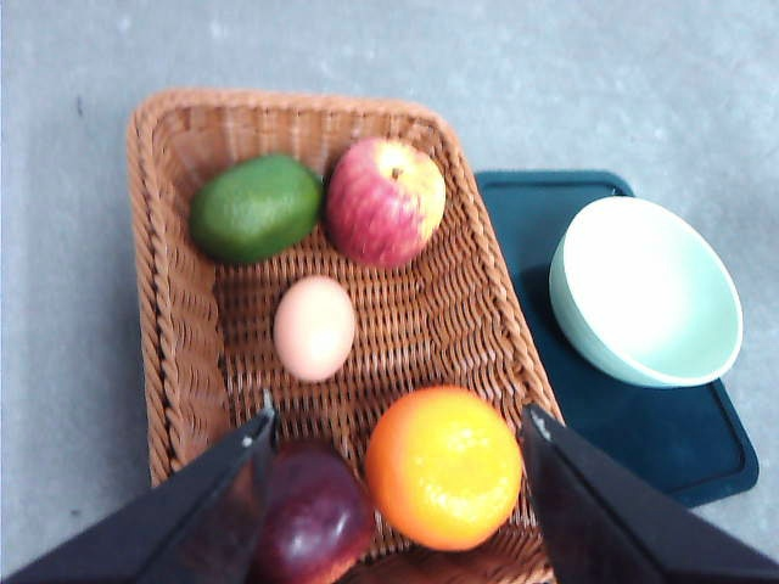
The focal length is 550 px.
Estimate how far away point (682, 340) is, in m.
0.403
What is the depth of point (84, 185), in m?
0.340
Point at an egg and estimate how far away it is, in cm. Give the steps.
Location: (314, 313)
Edge pixels: (314, 276), (314, 381)
Size in the image = 381 - 276 = 105 px
Real size ~ 5.8 cm
Distance from the camera = focal length * real size / size in the image = 550 * 5.8 / 105 = 30.4 cm
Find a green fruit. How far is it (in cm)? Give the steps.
Location: (258, 207)
Edge pixels: (194, 240), (319, 177)
Size in the image = sqrt((319 - 194)**2 + (240 - 177)**2) = 140 px
Real size ~ 7.9 cm
Distance from the camera = focal length * real size / size in the image = 550 * 7.9 / 140 = 31.0 cm
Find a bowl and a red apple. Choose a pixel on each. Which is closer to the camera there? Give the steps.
Bowl: at (645, 297), depth ~ 42.7 cm
Red apple: at (387, 189), depth ~ 30.8 cm
Comparison: 30.8 < 42.7
Answer: red apple
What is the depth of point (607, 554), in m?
0.084
